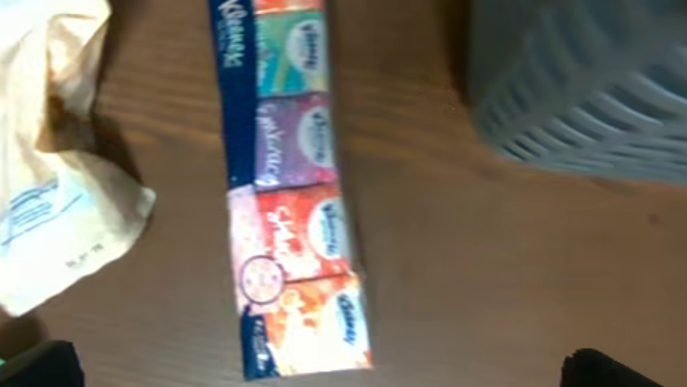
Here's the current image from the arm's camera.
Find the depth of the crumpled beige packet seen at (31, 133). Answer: Approximately 28.7 centimeters
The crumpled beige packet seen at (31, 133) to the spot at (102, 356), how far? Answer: Approximately 15.1 centimeters
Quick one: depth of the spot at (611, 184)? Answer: Approximately 35.8 centimeters
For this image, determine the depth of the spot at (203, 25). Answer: Approximately 35.9 centimeters
